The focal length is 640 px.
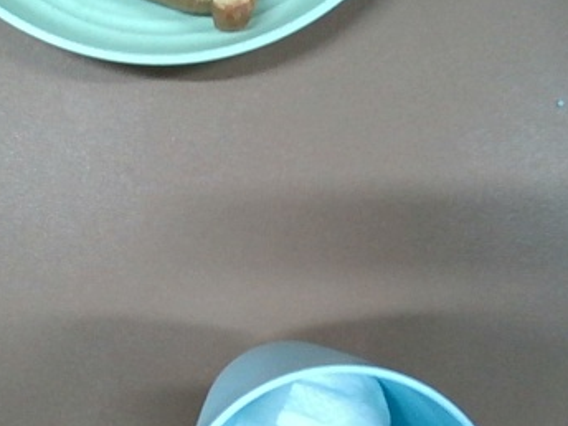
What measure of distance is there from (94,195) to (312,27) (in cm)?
10.4

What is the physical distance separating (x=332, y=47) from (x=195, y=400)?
0.15 m

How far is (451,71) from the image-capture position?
0.828 feet

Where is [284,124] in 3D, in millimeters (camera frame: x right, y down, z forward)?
(0, -33, 249)

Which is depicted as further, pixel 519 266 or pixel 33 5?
pixel 519 266

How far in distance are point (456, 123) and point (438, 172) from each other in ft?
0.06

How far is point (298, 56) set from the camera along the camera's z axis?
248 millimetres

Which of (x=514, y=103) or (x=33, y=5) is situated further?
(x=514, y=103)

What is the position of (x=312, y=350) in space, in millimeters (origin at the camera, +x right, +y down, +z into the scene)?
(9, 44, 202)

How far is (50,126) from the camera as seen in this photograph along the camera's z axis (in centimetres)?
24.2

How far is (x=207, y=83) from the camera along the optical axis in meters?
0.25

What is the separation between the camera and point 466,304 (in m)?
0.26

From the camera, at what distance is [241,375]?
175mm

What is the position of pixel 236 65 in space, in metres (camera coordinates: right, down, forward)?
(-0.018, -0.055, 0.247)

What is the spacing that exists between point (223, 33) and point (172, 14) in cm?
2.1

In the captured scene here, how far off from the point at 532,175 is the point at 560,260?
35mm

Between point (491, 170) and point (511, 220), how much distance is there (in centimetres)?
2.1

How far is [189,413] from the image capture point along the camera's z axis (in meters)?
0.25

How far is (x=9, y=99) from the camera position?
24.1 centimetres

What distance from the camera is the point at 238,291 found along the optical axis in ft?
0.82
